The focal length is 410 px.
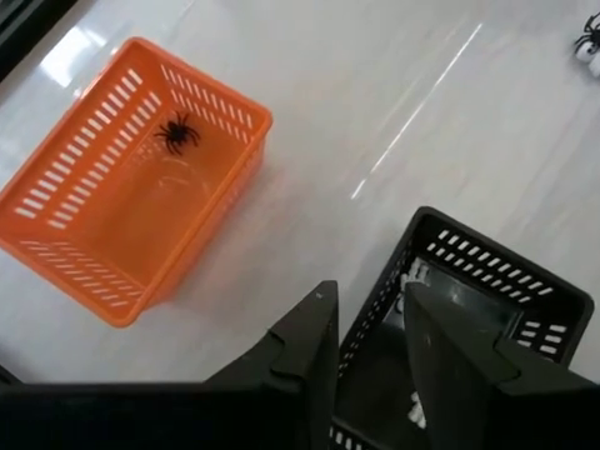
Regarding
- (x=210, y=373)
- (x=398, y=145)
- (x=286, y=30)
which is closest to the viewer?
(x=210, y=373)

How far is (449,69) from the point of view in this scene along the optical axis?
30.8 cm

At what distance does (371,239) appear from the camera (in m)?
0.286

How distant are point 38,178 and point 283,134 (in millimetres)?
161

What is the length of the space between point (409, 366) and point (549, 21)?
29.2 centimetres

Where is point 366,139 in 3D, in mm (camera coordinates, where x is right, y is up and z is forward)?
(51, 64, 302)

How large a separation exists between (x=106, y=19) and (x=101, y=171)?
14.2cm

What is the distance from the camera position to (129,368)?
0.931 ft

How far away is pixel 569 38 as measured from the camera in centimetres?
30.4

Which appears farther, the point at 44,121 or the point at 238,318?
the point at 44,121

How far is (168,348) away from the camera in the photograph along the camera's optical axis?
0.284 m

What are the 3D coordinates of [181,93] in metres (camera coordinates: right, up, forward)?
(-0.083, 0.094, 0.296)

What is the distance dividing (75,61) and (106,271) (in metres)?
0.179

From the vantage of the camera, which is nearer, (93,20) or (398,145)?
(398,145)

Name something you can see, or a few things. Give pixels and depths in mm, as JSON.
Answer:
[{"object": "black spider", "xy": [173, 130], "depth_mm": 309}, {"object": "slotted orange plastic basket", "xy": [121, 176], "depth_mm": 309}]

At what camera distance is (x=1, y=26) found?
1.104 feet

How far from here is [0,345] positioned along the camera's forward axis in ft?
0.971

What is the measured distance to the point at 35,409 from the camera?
0.037 metres
